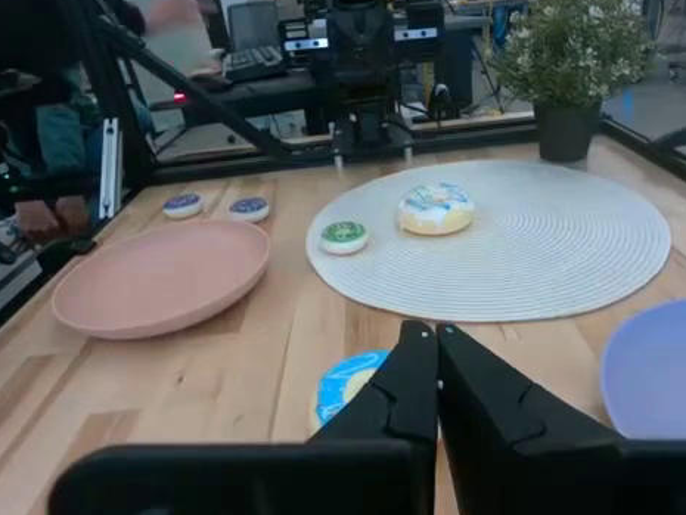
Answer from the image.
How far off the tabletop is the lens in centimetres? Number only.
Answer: 24
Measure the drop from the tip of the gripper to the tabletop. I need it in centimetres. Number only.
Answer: 16
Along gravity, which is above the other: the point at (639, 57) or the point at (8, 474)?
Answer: point at (639, 57)
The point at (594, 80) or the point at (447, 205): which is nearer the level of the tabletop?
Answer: point at (447, 205)
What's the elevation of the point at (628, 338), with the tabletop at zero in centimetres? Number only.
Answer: 2
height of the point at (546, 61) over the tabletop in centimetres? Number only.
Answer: 13
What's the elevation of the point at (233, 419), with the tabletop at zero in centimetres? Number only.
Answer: 0
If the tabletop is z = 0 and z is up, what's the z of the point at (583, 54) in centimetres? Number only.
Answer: 14
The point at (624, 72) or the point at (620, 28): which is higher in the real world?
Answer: point at (620, 28)
